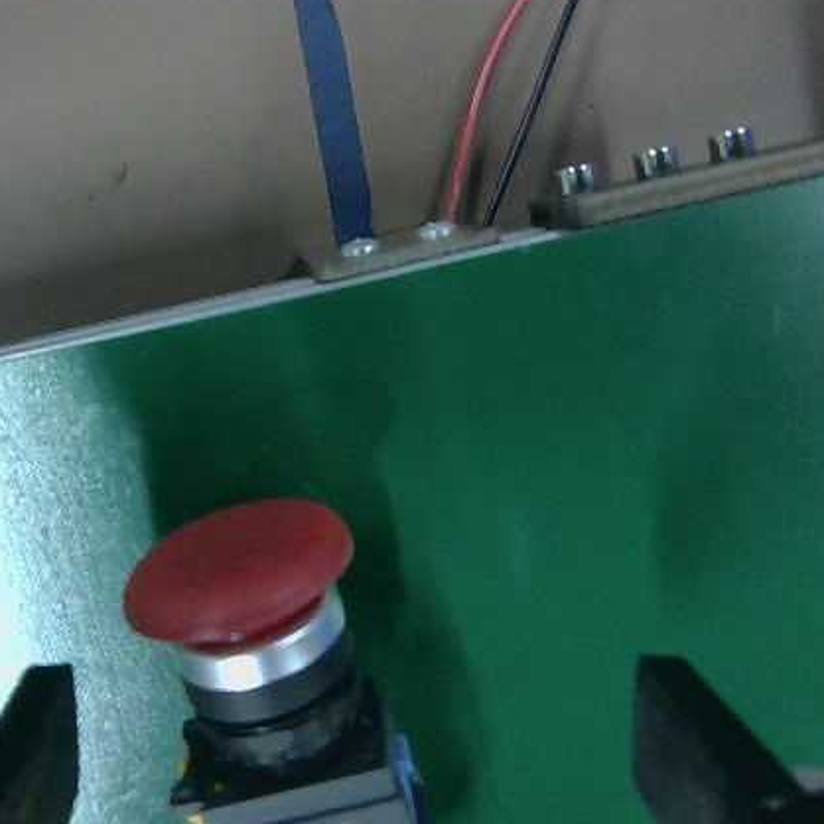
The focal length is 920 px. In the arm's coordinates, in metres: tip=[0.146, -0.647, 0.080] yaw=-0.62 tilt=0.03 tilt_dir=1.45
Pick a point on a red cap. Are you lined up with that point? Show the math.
Red cap: pixel (241, 572)
Where the gripper would land: (349, 680)
Error right in the picture ≈ -0.018 m
Error up in the picture ≈ 0.023 m
Picture right, in the arm's axes = (cos(yaw), sin(yaw)) = (cos(-0.62), sin(-0.62)) = (0.814, -0.581)
Picture up, in the arm's axes = (-sin(yaw), cos(yaw)) = (0.581, 0.814)
Move = error right × picture right + error up × picture up = -0.018 × (0.814, -0.581) + 0.023 × (0.581, 0.814) = (-0.001, 0.029) m
Goal = tip + move = (0.146, -0.647) + (-0.001, 0.029) = (0.145, -0.618) m
Distance to move = √((-0.001)² + 0.029²) = 0.029 m
Lined up (within 0.02 m)? 0.029 ≥ 0.02, so no
